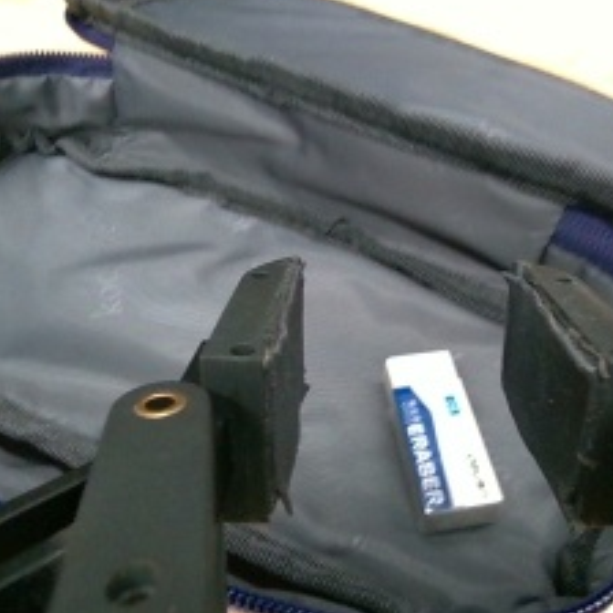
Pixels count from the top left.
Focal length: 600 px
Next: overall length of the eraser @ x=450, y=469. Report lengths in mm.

Approx. 42 millimeters

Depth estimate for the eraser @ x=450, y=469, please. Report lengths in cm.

Approx. 13.4 centimeters

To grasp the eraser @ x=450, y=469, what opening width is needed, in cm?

Approx. 1.9 centimeters

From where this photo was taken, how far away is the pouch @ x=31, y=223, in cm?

Approx. 18.5 centimeters

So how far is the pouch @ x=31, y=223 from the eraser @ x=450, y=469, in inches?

Approx. 5.8 inches

